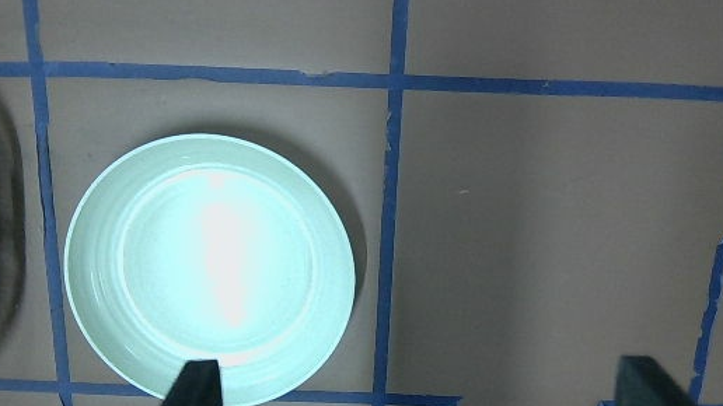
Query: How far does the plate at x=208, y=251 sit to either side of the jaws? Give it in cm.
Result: 13 to the left
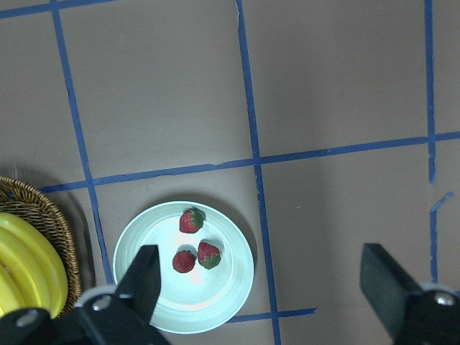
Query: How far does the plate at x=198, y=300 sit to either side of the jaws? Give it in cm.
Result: 7 to the left
